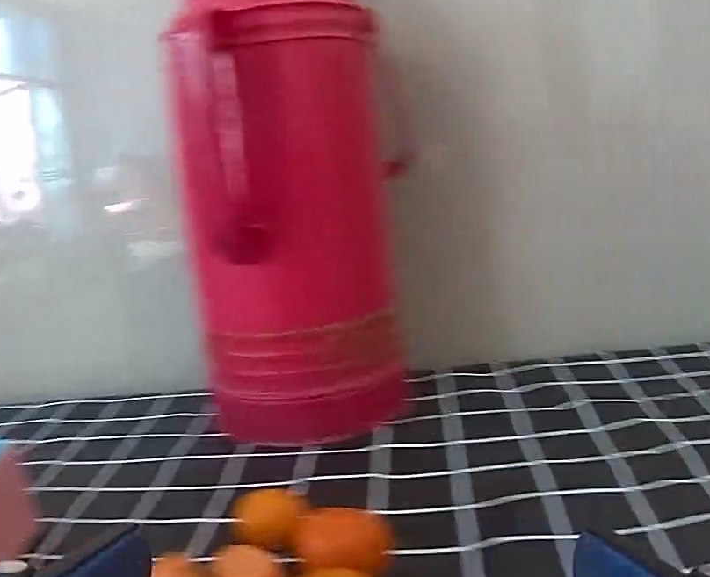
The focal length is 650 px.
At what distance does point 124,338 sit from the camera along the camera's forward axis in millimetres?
561

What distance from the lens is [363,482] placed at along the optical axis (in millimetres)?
355

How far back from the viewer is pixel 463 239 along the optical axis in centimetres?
52.6

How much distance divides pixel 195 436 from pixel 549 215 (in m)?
0.33

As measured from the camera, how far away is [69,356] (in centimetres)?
56.7

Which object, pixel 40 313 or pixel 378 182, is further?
pixel 40 313

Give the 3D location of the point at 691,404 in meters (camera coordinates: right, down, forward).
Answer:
(0.230, 0.073, 0.400)

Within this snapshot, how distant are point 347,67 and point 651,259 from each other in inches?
12.04

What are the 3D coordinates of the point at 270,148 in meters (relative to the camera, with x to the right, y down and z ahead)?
(-0.049, -0.082, 0.377)

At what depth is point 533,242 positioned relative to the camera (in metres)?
0.52

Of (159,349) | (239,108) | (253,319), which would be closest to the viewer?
(239,108)

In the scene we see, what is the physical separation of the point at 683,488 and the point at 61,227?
0.53 meters

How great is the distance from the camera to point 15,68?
0.53m

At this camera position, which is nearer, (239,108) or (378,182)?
(239,108)

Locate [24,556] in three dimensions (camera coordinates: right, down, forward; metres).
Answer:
(-0.182, 0.140, 0.302)

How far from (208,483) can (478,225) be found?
293 mm

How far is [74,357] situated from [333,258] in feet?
1.01

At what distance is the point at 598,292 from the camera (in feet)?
1.73

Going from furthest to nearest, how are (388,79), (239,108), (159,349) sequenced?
1. (159,349)
2. (388,79)
3. (239,108)

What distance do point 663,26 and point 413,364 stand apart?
36.6 cm

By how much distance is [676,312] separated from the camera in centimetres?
52.4

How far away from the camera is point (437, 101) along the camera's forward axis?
50.9 centimetres

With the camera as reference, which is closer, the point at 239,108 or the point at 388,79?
the point at 239,108
